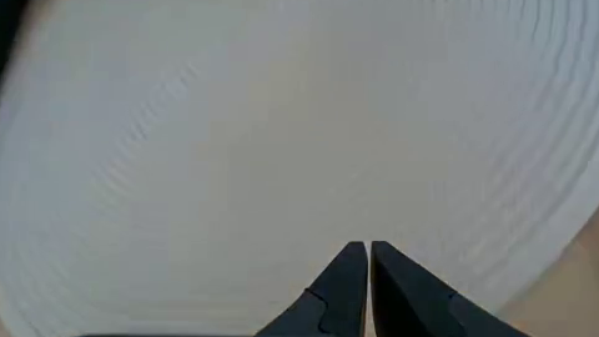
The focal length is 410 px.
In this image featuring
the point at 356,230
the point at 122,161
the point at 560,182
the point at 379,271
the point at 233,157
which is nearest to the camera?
the point at 379,271

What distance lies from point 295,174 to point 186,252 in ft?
0.169

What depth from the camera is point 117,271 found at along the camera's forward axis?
0.552ft

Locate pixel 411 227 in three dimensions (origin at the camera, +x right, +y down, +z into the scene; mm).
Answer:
(35, 19, 123)

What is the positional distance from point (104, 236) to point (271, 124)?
8.8 cm

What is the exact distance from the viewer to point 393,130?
143 millimetres

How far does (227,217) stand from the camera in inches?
6.10

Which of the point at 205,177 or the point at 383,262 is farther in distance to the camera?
the point at 205,177

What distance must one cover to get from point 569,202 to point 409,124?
56 mm

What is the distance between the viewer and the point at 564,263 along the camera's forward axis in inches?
3.96

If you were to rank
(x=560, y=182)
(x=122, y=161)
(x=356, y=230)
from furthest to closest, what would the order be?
(x=122, y=161)
(x=356, y=230)
(x=560, y=182)

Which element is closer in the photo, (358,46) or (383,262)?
(383,262)

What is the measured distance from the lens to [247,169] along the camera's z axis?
0.530 feet

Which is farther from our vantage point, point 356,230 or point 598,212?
point 356,230

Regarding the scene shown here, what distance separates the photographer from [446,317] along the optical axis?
0.062 metres

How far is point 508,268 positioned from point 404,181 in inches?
1.63

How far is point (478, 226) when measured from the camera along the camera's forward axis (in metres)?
0.114

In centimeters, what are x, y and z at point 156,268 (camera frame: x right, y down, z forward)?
(-5.5, 3.9, 16.0)

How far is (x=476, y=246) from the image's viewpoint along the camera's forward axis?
11.2cm

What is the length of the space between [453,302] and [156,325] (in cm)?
11.9

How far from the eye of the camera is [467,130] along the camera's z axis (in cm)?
13.1

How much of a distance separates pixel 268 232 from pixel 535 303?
0.285ft

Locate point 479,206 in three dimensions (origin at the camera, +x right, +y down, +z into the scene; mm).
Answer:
(54, 11, 117)
